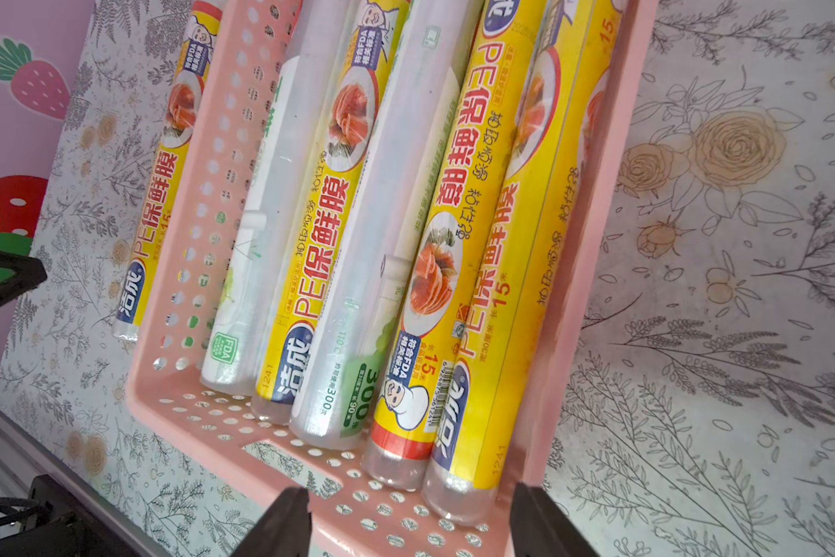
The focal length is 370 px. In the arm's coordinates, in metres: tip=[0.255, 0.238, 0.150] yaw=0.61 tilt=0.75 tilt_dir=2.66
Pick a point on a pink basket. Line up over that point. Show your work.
Pink basket: pixel (401, 526)
Where the gripper would land: (488, 446)
Gap right in the image ~ -0.042 m
Gap up in the image ~ -0.037 m
Image right, in the arm's axes = (cos(yaw), sin(yaw)) = (cos(0.61), sin(0.61)) = (0.820, 0.573)
Image up, in the arm's axes = (-sin(yaw), cos(yaw)) = (-0.573, 0.820)
Move = gap right * image right + gap up * image up = -0.042 * (0.820, 0.573) + (-0.037) * (-0.573, 0.820) = (-0.013, -0.054) m
Target = tip + move = (0.255, 0.238) + (-0.013, -0.054) = (0.242, 0.184) m
Distance to move = sqrt((-0.013)**2 + (-0.054)**2) = 0.056 m
Lined up before the move (within 0.02 m)? 0.056 >= 0.02, so no
